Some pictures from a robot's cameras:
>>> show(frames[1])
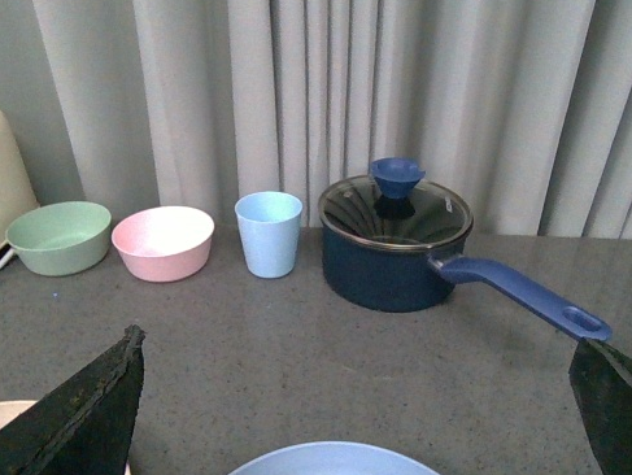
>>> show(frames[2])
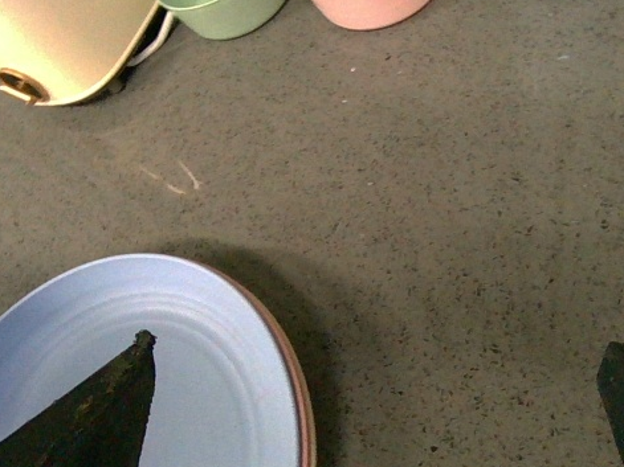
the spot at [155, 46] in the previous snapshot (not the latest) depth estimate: 22.6in
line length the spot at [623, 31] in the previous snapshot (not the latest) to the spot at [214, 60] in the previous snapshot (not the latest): 18.2in
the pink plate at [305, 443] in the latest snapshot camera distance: 8.9in
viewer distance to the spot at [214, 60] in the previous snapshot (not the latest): 24.5in
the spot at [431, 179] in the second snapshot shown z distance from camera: 12.0in
